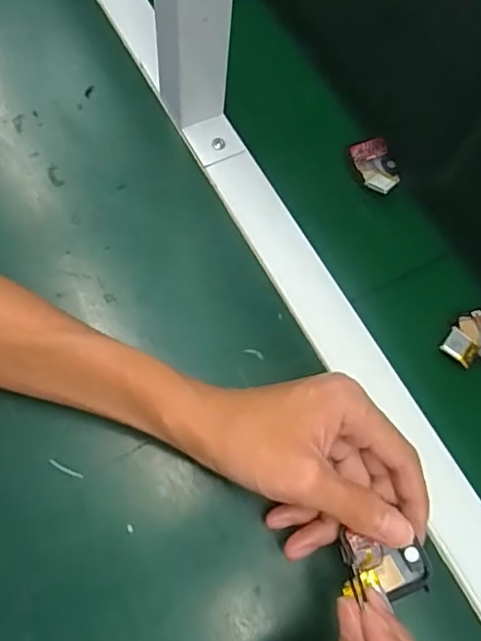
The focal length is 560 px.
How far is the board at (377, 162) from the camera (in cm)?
44.6
